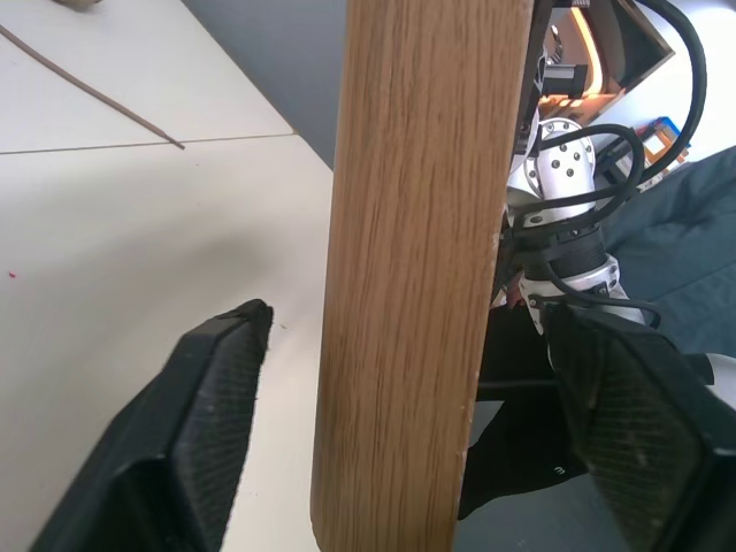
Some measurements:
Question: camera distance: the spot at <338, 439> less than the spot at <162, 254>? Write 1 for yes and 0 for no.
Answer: 1

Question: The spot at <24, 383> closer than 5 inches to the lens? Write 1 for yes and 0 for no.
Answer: 0

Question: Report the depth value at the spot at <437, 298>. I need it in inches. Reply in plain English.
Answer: Depth: 3.2 inches.

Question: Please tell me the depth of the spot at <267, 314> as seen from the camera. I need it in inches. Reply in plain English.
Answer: Approximately 4.3 inches.

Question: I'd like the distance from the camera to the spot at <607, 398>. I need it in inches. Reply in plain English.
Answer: I'd estimate 3.0 inches.

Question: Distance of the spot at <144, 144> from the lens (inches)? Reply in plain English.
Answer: It's about 14.3 inches away.

